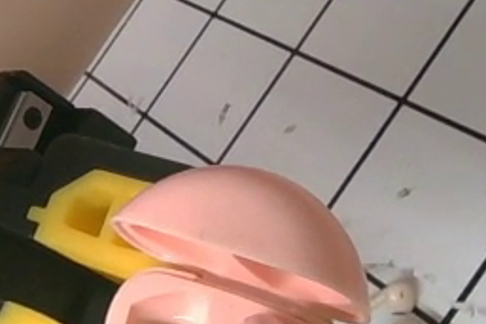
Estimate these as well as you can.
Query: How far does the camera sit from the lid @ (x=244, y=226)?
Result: 11.7 cm
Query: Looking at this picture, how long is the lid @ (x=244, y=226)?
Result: 3.8 cm
